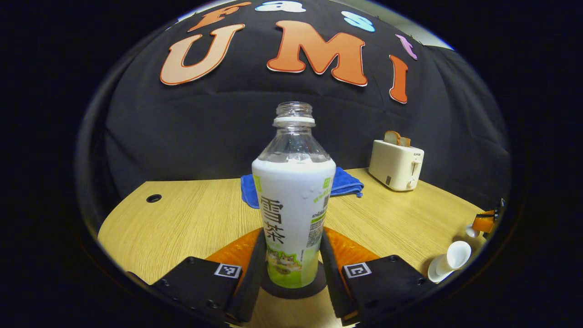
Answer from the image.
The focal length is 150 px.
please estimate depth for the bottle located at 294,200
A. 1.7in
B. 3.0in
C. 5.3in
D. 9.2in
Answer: B. 3.0in
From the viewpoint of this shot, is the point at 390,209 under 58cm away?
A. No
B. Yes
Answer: B. Yes
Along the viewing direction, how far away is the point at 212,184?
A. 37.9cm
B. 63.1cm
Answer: A. 37.9cm
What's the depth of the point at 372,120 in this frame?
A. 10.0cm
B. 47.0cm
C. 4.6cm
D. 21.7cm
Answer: B. 47.0cm
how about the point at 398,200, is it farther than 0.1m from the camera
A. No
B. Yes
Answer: B. Yes
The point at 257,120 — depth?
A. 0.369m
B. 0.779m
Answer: A. 0.369m
